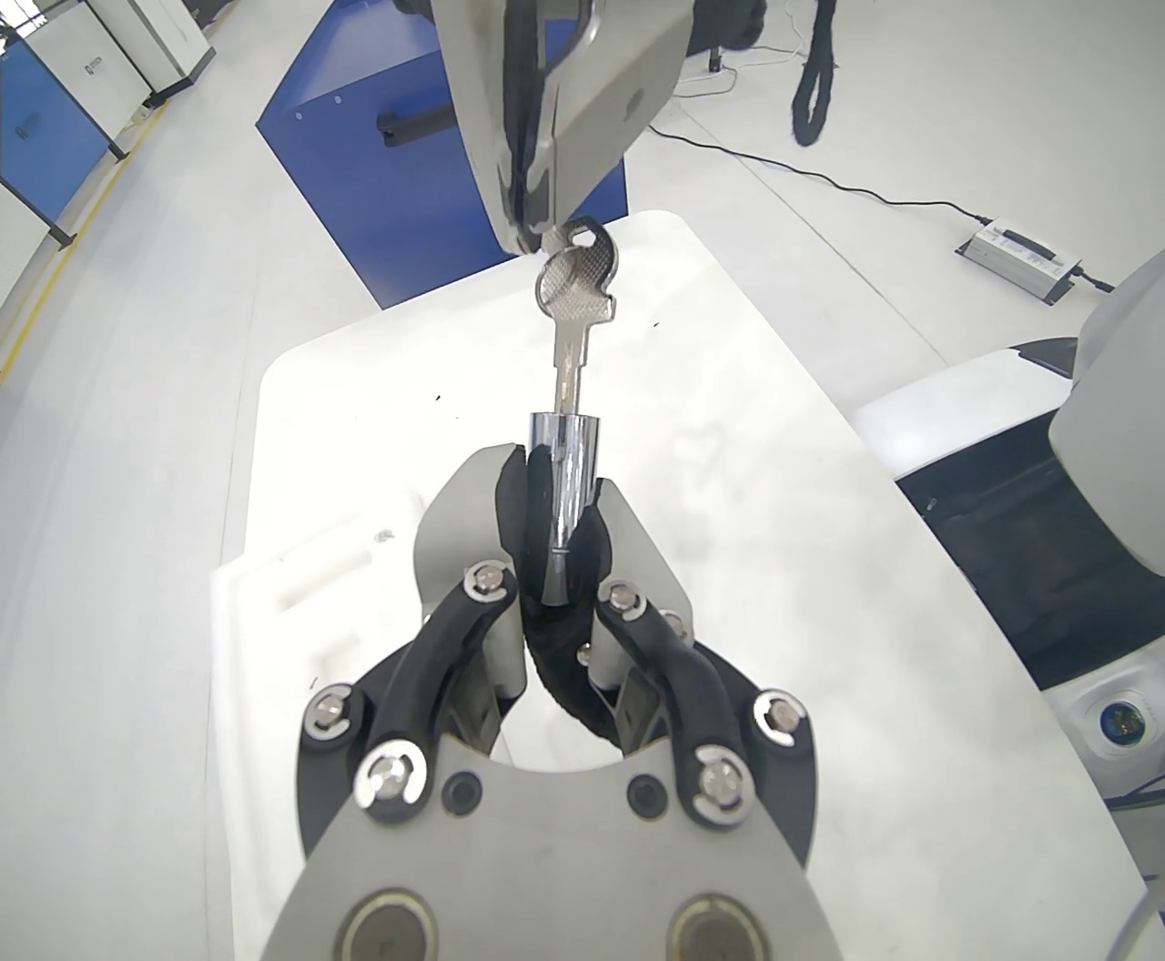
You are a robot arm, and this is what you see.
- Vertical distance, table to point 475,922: 28.6cm
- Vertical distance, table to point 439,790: 28.2cm
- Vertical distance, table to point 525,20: 32.9cm
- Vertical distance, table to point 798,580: 0.0cm
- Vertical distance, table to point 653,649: 26.3cm
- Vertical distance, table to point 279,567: 2.8cm
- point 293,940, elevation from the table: 29.1cm
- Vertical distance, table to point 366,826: 28.7cm
